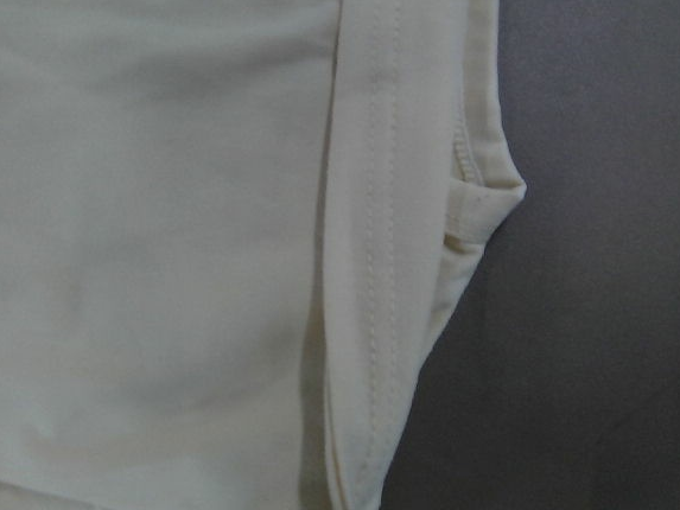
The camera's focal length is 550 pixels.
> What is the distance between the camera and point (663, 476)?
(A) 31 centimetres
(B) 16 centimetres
B
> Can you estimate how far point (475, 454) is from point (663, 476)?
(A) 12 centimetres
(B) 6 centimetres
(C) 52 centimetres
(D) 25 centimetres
B
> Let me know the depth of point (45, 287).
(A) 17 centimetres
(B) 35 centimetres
A
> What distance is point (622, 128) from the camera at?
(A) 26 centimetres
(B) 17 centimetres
B
